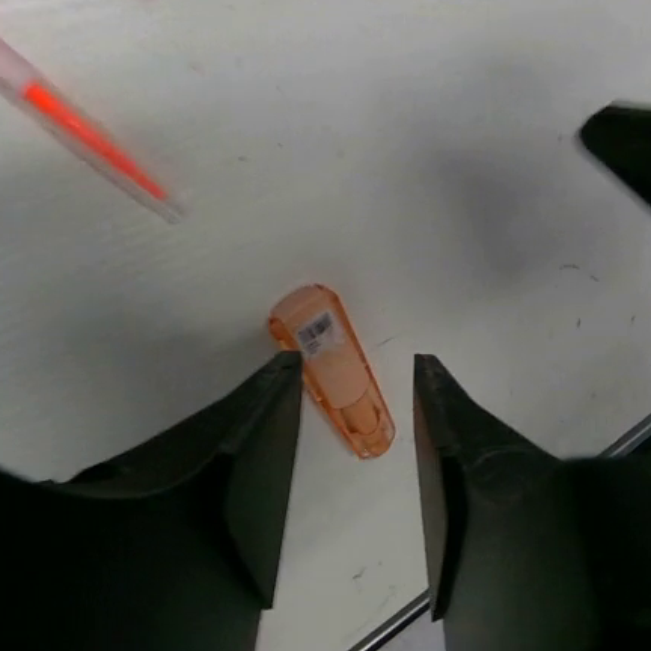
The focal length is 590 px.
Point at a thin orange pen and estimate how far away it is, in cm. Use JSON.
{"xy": [65, 116], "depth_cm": 15.9}
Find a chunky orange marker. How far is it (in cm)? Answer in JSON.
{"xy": [333, 391], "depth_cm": 22.9}
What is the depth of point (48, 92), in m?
0.156
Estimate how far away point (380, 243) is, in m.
0.234
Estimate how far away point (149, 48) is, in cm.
16.9
